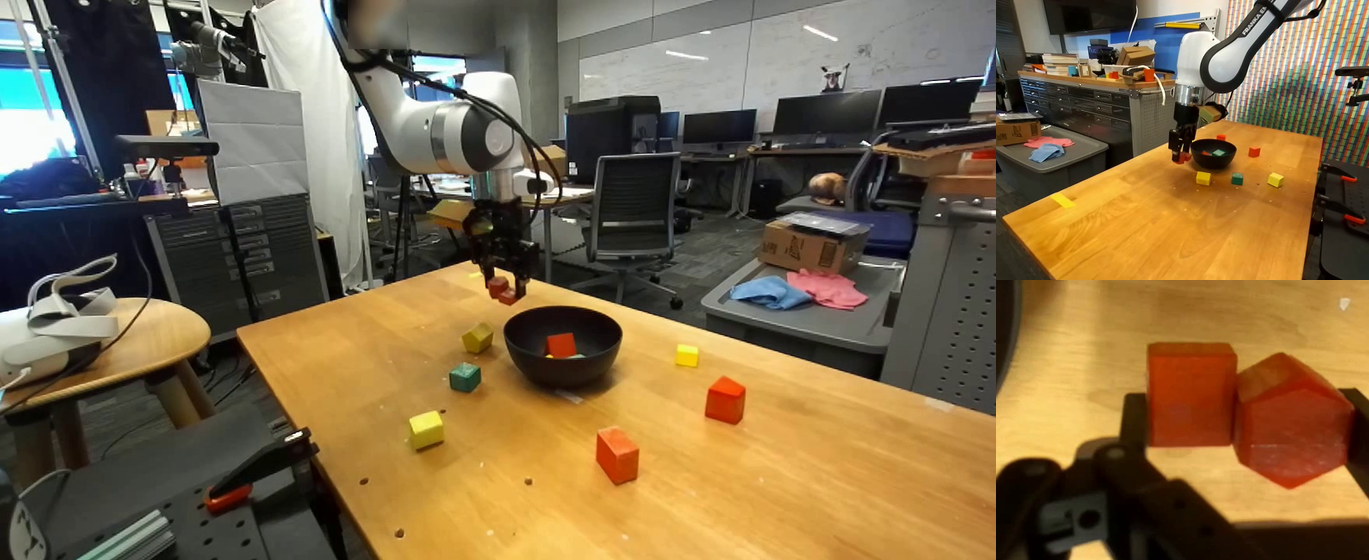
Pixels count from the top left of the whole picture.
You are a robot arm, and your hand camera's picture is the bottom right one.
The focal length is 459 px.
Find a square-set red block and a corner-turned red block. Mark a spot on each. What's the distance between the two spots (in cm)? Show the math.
Square-set red block: at (1191, 395), depth ≈ 14.7 cm
Corner-turned red block: at (1291, 434), depth ≈ 14.3 cm
Gap across the image ≈ 3.3 cm
Depth gap = 14.7 − 14.3 = 0.4 cm
Straight-line distance = √(gap across the image² + depth gap²) = √(3.3² + 0.4²) = 3.3 cm
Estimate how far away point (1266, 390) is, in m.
0.139
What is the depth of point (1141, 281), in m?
0.203
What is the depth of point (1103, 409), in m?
0.229
